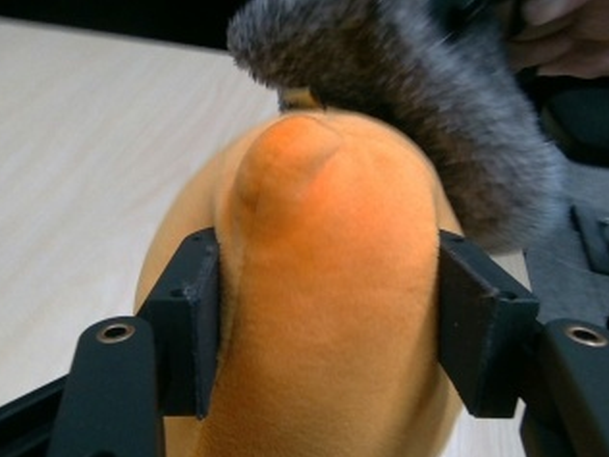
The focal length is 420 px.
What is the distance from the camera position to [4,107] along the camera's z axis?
0.352 m

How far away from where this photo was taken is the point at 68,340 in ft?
0.658

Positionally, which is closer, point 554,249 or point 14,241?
point 14,241

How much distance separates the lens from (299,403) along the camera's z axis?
0.076 metres

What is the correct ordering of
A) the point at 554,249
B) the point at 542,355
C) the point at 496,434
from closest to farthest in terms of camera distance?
the point at 542,355 → the point at 496,434 → the point at 554,249

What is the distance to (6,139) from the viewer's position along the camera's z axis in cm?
31.7

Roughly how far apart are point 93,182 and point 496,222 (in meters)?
0.258

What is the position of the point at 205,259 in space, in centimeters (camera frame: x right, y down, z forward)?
(-2.0, 0.6, 8.3)

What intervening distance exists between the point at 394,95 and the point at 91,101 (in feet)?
1.066

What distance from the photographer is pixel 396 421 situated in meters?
0.080

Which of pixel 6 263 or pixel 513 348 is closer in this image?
pixel 513 348

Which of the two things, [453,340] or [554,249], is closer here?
[453,340]

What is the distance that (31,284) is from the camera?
222 mm

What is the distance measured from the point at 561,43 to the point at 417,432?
0.206 meters

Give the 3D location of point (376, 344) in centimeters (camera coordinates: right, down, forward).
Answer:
(1.3, 2.2, 7.9)

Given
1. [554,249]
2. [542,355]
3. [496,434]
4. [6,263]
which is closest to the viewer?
[542,355]

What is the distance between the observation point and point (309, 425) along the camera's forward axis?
2.94 inches

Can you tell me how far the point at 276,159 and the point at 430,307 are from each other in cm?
4.3

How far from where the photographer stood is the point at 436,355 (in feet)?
0.286

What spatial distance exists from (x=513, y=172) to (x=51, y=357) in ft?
0.702

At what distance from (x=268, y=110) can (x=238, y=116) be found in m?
0.030

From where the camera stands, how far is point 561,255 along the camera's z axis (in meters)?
1.275

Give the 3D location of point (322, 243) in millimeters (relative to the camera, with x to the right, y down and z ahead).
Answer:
(3, 3, 82)
